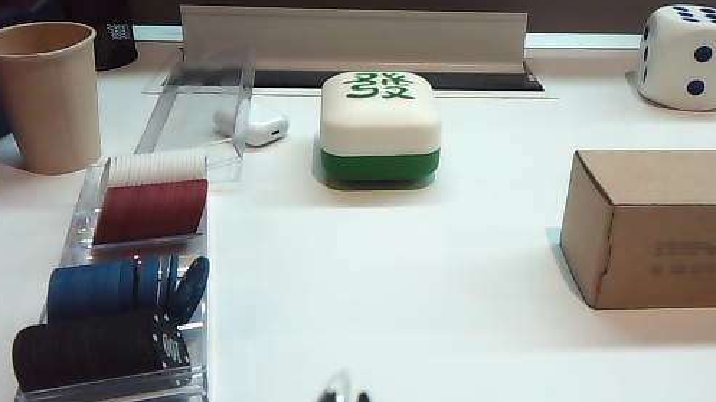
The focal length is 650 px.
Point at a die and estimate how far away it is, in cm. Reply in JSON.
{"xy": [693, 51], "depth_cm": 59.6}
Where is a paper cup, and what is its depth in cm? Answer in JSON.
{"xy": [41, 62], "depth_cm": 43.1}
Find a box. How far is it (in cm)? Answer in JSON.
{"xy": [664, 228], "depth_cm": 34.4}
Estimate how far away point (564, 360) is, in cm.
32.8
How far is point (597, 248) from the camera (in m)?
0.353
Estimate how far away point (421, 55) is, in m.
0.718
